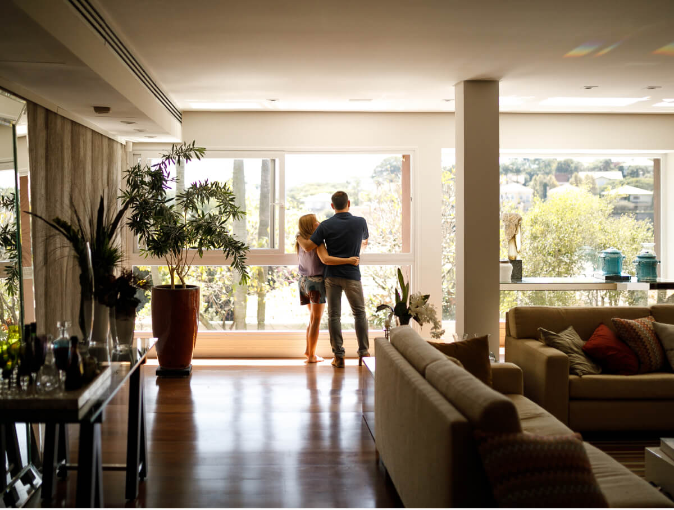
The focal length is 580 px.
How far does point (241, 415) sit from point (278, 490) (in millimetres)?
1308

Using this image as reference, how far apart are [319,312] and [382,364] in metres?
2.83

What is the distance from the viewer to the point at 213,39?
3662mm

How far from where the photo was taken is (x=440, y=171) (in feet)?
20.7

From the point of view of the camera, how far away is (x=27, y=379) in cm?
219

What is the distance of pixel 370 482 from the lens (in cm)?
306

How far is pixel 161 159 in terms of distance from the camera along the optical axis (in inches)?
245

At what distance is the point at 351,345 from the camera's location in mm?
6352

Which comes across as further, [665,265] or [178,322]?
[665,265]

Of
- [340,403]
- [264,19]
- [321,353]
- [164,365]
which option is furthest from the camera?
[321,353]

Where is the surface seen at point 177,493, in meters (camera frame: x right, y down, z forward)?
(-0.80, 1.20, 2.92)

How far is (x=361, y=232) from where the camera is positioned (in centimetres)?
582

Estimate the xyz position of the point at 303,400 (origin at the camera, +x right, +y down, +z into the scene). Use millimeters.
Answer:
(-264, 1147, 4586)

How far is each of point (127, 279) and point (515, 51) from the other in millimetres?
2954

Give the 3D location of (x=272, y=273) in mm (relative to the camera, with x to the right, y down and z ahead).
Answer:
(-716, 201, 6406)

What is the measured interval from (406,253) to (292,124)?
188cm

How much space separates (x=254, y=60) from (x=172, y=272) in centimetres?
214

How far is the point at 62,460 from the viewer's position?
10.3 feet

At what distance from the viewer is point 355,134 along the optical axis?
20.7ft

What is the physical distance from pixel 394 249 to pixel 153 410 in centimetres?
318

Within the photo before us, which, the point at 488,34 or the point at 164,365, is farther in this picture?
the point at 164,365

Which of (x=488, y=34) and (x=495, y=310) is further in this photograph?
(x=495, y=310)

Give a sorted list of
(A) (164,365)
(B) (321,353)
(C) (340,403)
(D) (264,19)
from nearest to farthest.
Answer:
(D) (264,19) < (C) (340,403) < (A) (164,365) < (B) (321,353)
